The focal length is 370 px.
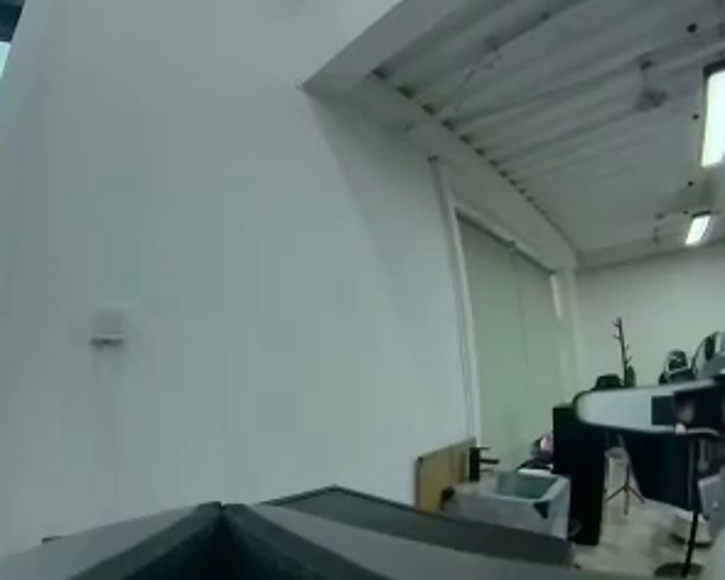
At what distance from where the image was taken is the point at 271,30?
1573mm

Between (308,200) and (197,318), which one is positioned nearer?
(197,318)

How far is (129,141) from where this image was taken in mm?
909

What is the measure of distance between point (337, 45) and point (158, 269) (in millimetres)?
1262

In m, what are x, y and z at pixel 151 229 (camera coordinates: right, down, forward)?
(-0.574, -0.183, 0.912)

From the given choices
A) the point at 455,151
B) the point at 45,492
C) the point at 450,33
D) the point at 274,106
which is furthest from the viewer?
the point at 455,151

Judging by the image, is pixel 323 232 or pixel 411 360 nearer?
pixel 323 232

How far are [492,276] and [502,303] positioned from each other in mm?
261

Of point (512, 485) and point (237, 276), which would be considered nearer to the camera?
point (237, 276)

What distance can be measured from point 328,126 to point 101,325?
1.360 metres

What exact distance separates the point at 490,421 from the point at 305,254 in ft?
6.934

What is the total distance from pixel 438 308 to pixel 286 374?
45.03 inches

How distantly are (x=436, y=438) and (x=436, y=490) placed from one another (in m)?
0.251

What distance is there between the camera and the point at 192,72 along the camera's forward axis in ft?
3.794

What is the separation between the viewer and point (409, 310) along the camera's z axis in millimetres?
1855

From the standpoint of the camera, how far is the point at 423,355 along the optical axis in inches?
74.34

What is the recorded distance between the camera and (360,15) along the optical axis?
143.0 centimetres

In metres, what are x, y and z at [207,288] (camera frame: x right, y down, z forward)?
(-0.445, -0.008, 1.019)

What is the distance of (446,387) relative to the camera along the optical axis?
2014 mm

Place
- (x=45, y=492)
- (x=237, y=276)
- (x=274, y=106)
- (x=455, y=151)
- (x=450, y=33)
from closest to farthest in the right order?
1. (x=45, y=492)
2. (x=237, y=276)
3. (x=274, y=106)
4. (x=450, y=33)
5. (x=455, y=151)

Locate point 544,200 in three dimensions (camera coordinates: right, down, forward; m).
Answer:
(1.829, -0.877, 3.813)

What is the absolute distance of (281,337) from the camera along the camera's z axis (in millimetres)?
1199

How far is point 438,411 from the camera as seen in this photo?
191.5 cm
